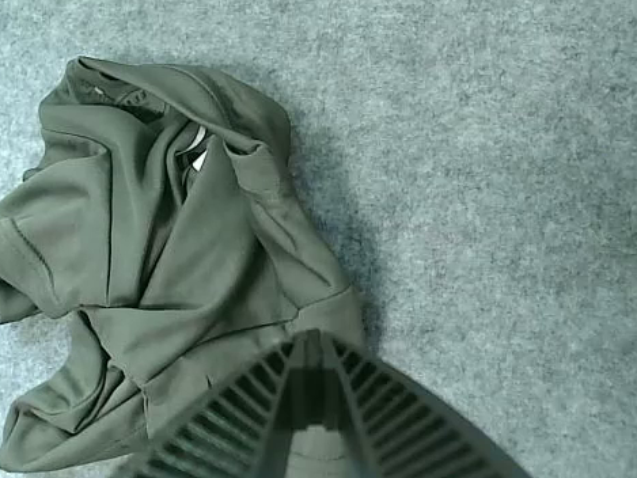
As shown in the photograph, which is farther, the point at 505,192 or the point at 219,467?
the point at 505,192

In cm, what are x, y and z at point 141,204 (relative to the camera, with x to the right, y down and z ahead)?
(-8.2, -1.6, 29.4)

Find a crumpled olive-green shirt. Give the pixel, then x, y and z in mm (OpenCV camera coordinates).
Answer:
(156, 257), at (-76, 9, 295)

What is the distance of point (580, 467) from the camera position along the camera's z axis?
27.1cm

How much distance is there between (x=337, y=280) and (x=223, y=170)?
0.079 metres

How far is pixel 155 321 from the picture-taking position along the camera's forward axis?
29.2cm

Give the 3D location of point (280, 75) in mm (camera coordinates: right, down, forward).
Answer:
(-20, -87, 329)

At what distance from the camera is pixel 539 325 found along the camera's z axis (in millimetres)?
283

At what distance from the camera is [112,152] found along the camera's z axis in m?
0.320

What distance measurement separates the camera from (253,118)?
29.6 centimetres

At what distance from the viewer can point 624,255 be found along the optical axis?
0.910 feet

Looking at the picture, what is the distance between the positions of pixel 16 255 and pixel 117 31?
136mm

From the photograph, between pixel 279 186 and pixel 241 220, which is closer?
pixel 279 186

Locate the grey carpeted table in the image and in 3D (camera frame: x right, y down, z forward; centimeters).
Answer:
(576, 122), at (12.4, -5.6, 29.0)

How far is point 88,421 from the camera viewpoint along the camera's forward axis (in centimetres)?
31.0

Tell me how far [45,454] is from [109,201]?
130 millimetres

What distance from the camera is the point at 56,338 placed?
0.340m

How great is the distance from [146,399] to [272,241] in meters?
0.098
